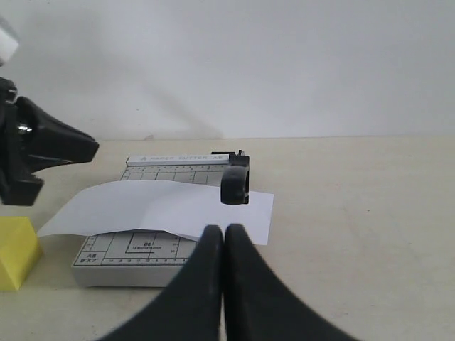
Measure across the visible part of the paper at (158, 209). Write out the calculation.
Physical span ≈ 28.0 cm
Opposite edges: (63, 206), (271, 214)
Span in the image = sqrt((271 - 63)^2 + (214 - 206)^2) = 208 px
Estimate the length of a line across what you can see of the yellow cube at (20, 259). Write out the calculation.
Physical span ≈ 8.1 cm
Opposite edges: (20, 217), (20, 285)
Span in the image = 285 - 217 = 68 px
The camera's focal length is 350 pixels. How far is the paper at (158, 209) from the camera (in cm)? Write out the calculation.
Distance = focal length * physical span / span in the image = 350 * 28.0 / 208 = 47.1 cm
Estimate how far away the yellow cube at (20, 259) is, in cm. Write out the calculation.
Distance = focal length * physical span / span in the image = 350 * 8.1 / 68 = 41.7 cm
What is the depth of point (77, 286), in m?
0.415
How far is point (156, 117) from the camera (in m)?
0.704
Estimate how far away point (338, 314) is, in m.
0.367
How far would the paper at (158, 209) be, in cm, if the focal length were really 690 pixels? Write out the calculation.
Distance = focal length * physical span / span in the image = 690 * 28.0 / 208 = 92.9 cm
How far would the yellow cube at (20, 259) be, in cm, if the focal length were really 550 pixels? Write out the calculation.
Distance = focal length * physical span / span in the image = 550 * 8.1 / 68 = 65.5 cm
